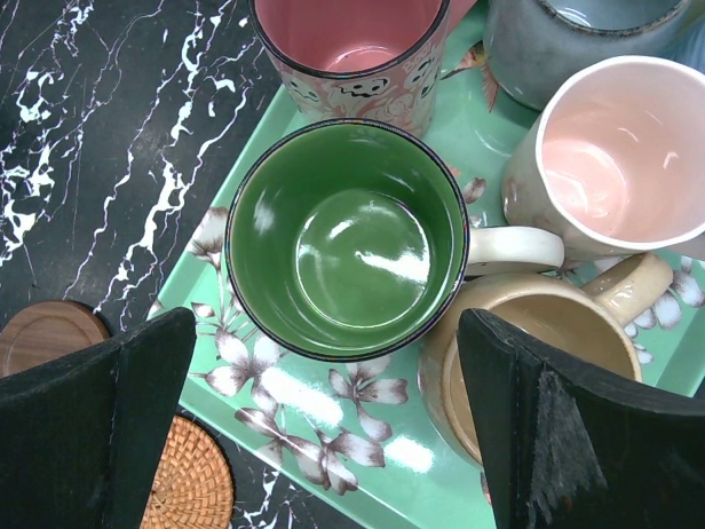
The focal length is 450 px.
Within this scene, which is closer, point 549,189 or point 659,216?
point 549,189

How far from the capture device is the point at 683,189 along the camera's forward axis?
222 mm

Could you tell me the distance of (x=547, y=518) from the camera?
3.44 inches

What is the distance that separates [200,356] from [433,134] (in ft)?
0.70

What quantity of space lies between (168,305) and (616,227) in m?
0.29

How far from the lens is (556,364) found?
0.305ft

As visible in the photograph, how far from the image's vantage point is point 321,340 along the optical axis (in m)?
0.22

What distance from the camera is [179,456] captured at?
0.29 meters

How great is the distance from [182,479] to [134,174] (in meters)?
0.21

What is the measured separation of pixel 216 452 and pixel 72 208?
202mm

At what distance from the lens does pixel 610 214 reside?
0.904 feet

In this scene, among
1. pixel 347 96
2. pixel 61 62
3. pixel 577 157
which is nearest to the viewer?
pixel 347 96

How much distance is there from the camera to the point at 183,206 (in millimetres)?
315

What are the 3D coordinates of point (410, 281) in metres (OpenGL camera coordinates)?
(0.036, -0.010, -0.281)

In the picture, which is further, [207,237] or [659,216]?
[207,237]

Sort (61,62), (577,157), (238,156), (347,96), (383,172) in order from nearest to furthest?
(347,96), (383,172), (577,157), (238,156), (61,62)

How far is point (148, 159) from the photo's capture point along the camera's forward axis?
32.0 cm

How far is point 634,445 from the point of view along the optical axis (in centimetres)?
6.1

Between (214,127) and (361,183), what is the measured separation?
0.412 ft

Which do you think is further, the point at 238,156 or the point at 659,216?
the point at 238,156

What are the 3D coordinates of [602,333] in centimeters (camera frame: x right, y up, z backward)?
(11.2, -3.1, -20.1)

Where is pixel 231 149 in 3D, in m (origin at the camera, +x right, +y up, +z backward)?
(-0.085, 0.081, -0.315)

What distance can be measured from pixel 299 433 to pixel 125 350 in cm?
21.0
